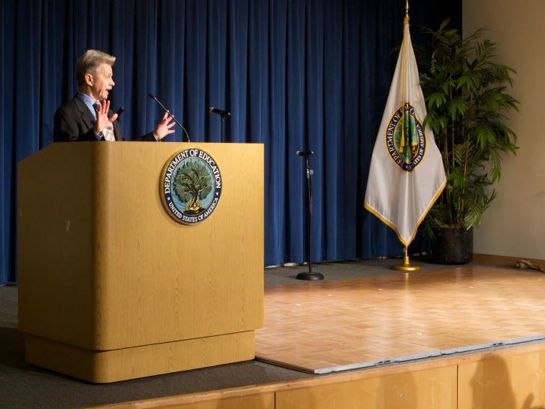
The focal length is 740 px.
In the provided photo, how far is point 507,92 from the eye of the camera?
6.82 m

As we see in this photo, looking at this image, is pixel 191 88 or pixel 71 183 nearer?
pixel 71 183

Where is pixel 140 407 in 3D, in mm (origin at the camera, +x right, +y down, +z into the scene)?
(-409, 629, 2292)

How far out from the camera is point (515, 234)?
679 cm

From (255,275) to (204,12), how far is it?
372 centimetres

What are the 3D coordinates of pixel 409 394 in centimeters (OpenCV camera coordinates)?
(51, 71, 278)

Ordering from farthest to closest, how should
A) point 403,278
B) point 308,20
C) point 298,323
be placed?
1. point 308,20
2. point 403,278
3. point 298,323

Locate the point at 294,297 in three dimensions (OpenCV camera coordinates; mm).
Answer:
(138, 587, 4683)

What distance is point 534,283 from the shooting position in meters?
5.33

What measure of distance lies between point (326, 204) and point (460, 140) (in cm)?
135

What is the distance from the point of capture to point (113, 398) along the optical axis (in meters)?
2.39

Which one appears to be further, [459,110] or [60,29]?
[459,110]

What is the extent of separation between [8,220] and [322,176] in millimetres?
2856

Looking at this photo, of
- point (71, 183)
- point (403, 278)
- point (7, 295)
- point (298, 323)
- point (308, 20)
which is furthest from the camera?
point (308, 20)

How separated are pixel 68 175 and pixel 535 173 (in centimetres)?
502

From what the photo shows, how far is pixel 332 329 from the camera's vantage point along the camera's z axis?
3.55 m

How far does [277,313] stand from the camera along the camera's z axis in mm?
4023

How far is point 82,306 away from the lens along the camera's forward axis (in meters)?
2.56

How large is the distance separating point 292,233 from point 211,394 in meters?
4.17

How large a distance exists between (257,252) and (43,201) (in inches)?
32.8

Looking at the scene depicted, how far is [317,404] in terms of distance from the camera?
2580 millimetres

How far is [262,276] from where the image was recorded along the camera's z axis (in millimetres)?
2906
